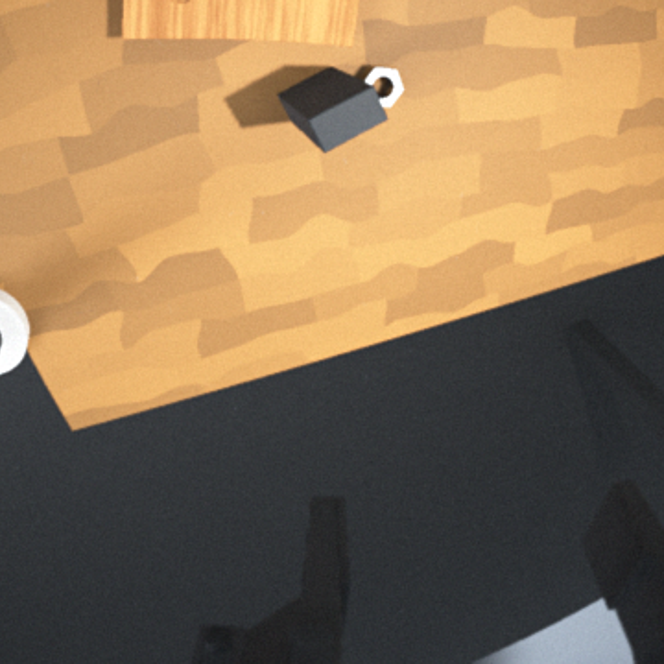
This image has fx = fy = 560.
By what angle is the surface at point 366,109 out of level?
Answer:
0 deg
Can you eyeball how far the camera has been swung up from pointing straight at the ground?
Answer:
40 deg
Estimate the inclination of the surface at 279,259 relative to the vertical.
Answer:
90 deg
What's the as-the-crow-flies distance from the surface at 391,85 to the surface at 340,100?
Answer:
10.9 cm
